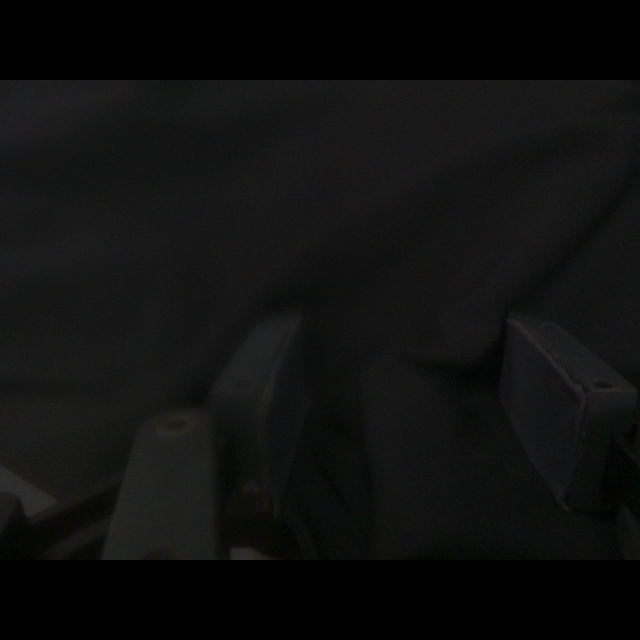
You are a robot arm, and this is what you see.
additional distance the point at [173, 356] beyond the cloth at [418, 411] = 2.0 centimetres.
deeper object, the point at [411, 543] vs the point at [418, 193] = The point at [418, 193].
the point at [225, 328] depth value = 12.0 centimetres.
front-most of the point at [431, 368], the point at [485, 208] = The point at [431, 368].
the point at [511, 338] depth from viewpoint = 9.5 centimetres.
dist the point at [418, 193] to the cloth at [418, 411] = 7.2 centimetres.
